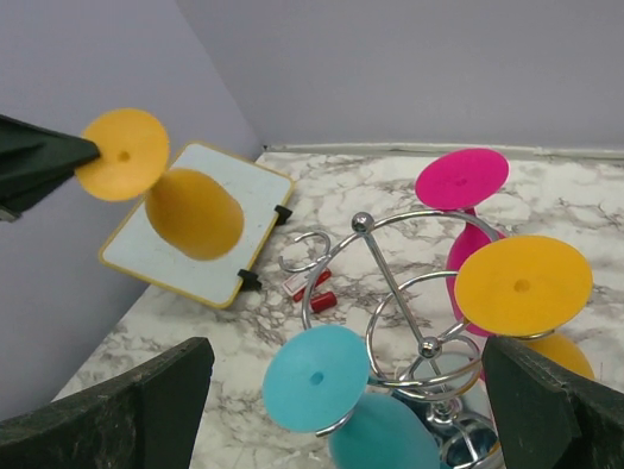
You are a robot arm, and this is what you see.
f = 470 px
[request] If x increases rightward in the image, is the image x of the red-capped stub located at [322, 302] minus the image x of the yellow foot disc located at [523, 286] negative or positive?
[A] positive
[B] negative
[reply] B
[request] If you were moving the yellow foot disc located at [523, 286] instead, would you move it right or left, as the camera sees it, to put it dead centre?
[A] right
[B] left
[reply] B
